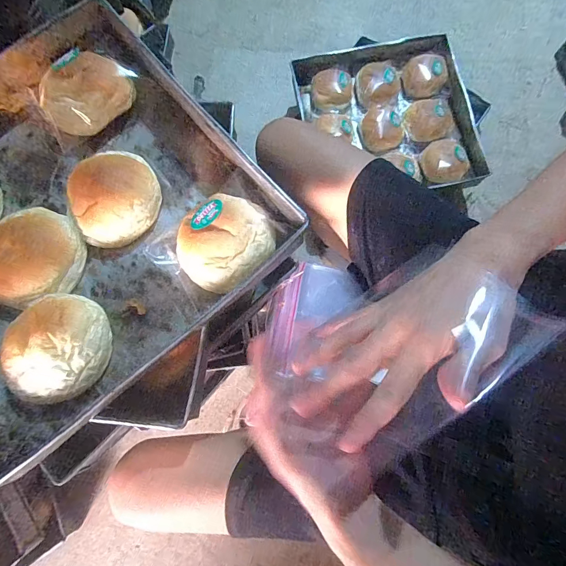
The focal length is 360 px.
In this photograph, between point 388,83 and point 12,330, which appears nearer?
point 12,330

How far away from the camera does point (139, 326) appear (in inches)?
15.71

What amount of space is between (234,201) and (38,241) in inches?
8.65

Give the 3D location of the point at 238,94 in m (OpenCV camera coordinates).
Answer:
(-0.123, -0.521, 0.984)

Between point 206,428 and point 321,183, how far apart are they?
24.17 inches

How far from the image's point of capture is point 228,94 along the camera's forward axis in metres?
1.001

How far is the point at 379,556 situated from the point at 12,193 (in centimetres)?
54.5

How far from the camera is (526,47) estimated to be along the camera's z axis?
985mm

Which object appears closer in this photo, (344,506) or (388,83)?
(344,506)

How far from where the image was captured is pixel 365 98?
2.947 ft

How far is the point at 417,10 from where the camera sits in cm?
103.8

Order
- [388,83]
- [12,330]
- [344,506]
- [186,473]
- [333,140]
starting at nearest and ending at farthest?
[344,506], [12,330], [186,473], [333,140], [388,83]

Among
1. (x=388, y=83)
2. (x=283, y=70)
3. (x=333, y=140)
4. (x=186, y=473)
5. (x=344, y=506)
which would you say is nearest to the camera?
(x=344, y=506)

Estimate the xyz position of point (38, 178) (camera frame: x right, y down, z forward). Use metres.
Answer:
(-0.307, -0.131, 0.445)

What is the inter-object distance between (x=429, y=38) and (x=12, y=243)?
1017 mm

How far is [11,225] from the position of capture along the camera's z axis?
38.5 centimetres

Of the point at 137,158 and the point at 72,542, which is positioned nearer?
the point at 137,158

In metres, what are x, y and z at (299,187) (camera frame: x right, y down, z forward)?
(0.023, -0.133, 0.497)

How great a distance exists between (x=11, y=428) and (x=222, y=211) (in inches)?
12.46

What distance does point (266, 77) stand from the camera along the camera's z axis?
3.283ft

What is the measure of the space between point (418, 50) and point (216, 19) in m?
0.575

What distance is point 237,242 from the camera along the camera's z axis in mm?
376

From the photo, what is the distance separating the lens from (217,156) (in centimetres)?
44.0
